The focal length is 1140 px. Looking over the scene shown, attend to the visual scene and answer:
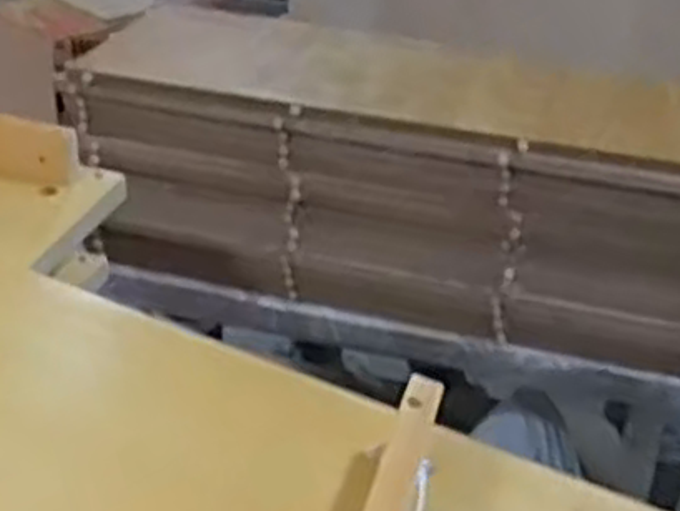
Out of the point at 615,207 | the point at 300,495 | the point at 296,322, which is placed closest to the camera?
the point at 300,495

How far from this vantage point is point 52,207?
1095 millimetres

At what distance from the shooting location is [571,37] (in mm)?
1966

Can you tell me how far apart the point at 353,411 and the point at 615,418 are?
1.605 metres

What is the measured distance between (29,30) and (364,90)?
628mm

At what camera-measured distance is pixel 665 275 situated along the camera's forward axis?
1369mm

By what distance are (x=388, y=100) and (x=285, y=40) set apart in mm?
275

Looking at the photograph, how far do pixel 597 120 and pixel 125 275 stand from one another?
2.115ft

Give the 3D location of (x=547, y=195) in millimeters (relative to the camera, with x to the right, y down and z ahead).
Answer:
(237, -68, 1349)

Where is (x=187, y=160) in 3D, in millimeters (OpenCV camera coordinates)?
(-197, -121, 1452)

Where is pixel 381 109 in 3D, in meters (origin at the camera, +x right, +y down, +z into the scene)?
(0.046, -0.171, 1.358)

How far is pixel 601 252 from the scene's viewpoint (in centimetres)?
136.8

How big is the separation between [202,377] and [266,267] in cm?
73.5

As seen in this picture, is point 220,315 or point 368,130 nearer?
point 368,130

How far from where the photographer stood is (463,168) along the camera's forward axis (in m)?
1.361

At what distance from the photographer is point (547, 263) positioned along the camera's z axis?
1.391 meters

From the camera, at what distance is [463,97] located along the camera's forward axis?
57.50 inches

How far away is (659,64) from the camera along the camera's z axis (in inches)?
76.44

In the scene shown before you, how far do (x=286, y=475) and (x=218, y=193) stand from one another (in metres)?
0.818

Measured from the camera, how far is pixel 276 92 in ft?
4.571

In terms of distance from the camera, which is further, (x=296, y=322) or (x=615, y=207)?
(x=296, y=322)

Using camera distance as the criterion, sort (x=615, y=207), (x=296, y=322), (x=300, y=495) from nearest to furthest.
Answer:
(x=300, y=495) → (x=615, y=207) → (x=296, y=322)
